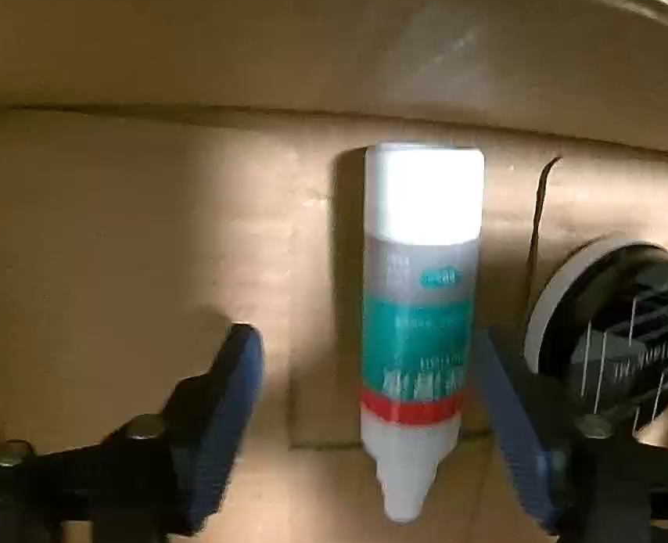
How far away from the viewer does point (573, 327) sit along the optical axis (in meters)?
0.145

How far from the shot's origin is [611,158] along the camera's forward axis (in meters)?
0.161

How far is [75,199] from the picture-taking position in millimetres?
148

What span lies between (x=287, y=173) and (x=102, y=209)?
6.5cm

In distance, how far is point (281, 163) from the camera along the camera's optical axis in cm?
15.3

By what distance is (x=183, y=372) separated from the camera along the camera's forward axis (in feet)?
0.550

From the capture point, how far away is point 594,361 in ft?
0.469

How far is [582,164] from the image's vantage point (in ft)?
0.524

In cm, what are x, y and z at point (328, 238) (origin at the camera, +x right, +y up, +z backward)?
(-0.2, 1.1, -16.0)

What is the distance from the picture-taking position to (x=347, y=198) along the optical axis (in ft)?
0.517

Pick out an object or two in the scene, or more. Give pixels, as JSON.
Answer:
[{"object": "cardboard box", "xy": [285, 28]}, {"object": "white squeeze bottle", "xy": [416, 302]}]

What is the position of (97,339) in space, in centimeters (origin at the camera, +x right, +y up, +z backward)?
(-8.7, -2.7, -16.2)
